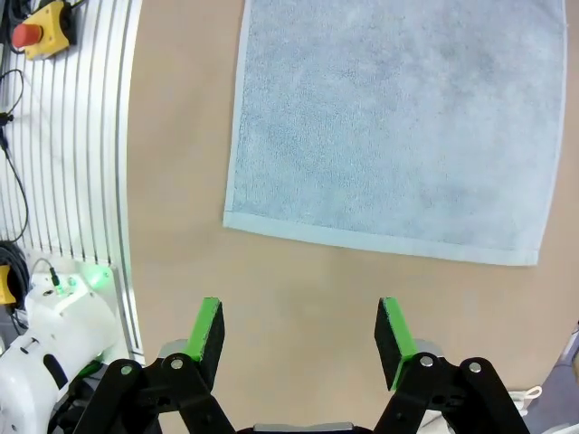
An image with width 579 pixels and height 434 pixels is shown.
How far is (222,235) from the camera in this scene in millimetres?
315

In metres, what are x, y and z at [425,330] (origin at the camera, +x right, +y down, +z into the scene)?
(0.150, 0.118, 0.332)

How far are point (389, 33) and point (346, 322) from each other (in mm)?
287

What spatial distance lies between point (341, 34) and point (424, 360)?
10.14 inches

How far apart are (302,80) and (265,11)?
74 millimetres

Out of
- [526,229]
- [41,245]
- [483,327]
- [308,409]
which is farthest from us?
[41,245]

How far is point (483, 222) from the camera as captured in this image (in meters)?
0.29

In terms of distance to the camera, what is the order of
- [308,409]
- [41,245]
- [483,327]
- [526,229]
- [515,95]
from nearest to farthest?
[515,95], [526,229], [483,327], [308,409], [41,245]

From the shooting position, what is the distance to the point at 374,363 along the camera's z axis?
351 millimetres

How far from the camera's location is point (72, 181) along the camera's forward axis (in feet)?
1.51

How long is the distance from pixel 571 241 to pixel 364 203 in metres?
0.27

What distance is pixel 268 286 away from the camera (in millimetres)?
327

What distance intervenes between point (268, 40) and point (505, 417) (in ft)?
0.97

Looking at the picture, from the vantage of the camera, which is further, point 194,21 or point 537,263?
point 537,263

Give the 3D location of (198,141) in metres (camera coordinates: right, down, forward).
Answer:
(-0.084, -0.076, 0.287)

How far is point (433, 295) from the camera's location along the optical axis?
1.041 ft

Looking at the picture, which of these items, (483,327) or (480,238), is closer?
(480,238)

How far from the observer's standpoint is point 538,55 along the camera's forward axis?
227mm

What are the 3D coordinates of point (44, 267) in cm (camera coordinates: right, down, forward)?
(-47.0, 8.2, 49.9)

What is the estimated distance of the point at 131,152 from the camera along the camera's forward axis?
0.30 m

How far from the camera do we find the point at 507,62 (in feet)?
0.78

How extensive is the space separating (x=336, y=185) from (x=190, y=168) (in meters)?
0.14
